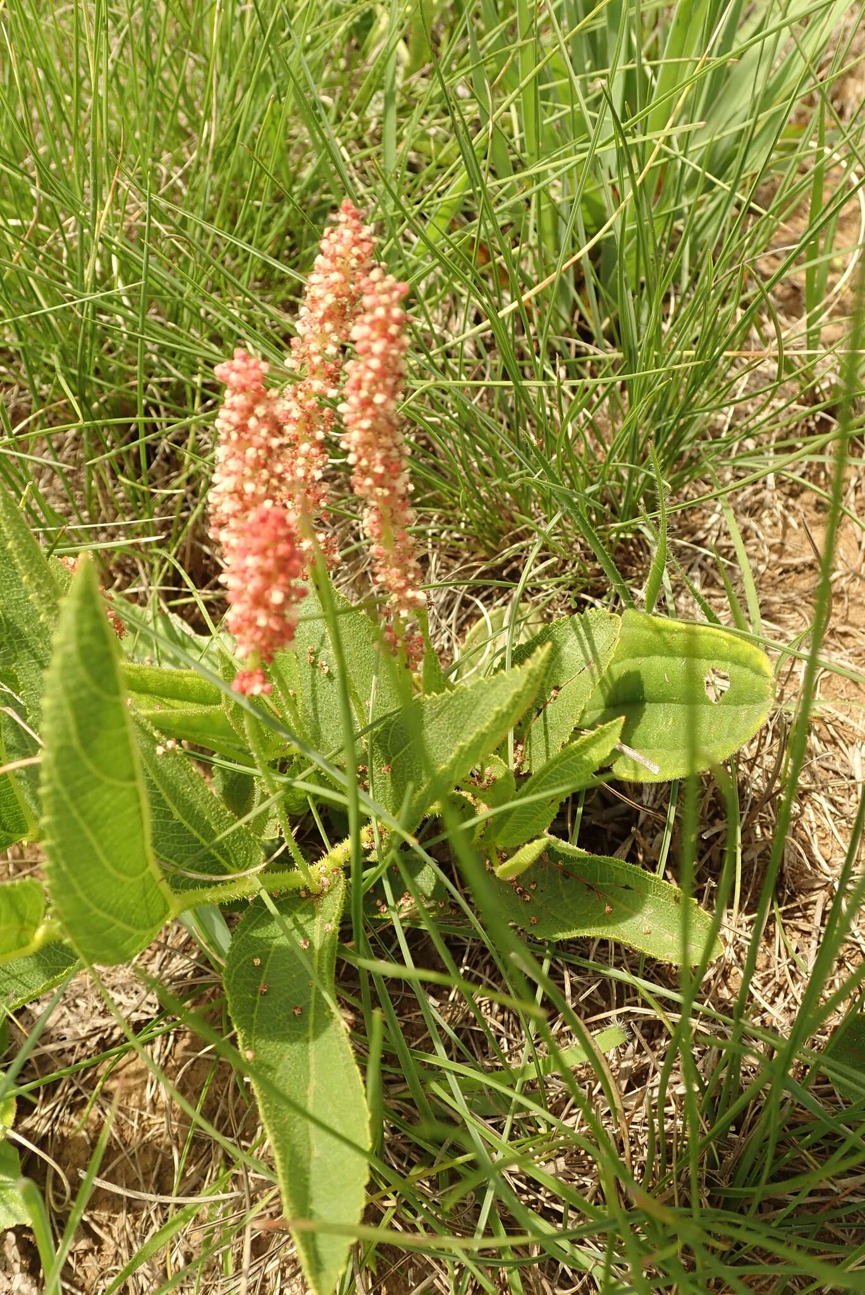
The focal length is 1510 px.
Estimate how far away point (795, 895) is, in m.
0.376
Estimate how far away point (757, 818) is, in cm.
38.0
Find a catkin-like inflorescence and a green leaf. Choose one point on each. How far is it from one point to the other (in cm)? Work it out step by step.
Catkin-like inflorescence: pixel (382, 452), depth ~ 27.9 cm
Green leaf: pixel (96, 789), depth ~ 27.0 cm
Difference across the image ~ 8.0 cm
Depth difference = 27.9 - 27.0 = 0.9 cm
Straight-line distance = sqrt(difference across the image**2 + depth difference**2) = sqrt(8.0**2 + 0.9**2) = 8.1 cm
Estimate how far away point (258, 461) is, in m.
0.273
